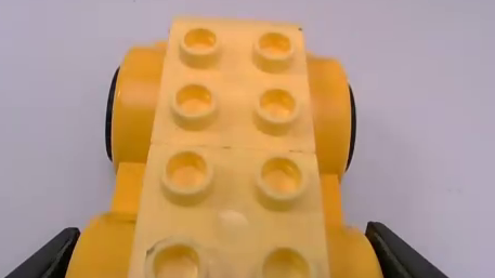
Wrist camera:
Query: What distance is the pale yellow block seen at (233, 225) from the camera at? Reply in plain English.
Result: Measured from the camera, the pale yellow block seen at (233, 225) is 72 millimetres away.
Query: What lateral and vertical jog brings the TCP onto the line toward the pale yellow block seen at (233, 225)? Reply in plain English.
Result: The planar move that aligns the end effector with the pale yellow block seen at (233, 225) is 1 millimetre right and 22 millimetres up.
